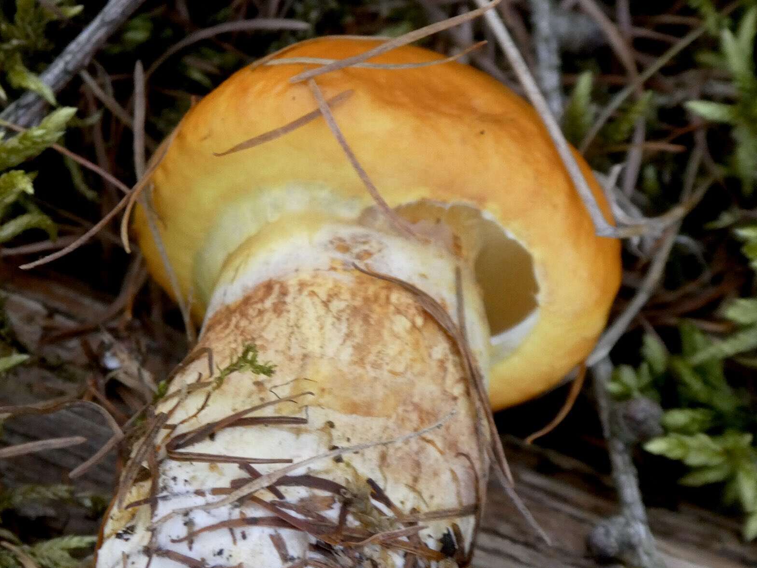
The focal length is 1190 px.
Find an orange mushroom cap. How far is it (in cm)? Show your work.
Pixel: (415, 172)
Opposite edges: (181, 121), (617, 263)
Size in pixels = √((617 - 181)² + (263 - 121)²) = 459 px
Actual size ≈ 6.0 cm
Depth = focal length · actual size / size in pixels = 1190 · 6.0 / 459 = 15.6 cm
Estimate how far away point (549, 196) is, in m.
0.153
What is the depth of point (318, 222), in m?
0.159
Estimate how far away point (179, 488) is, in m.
0.141
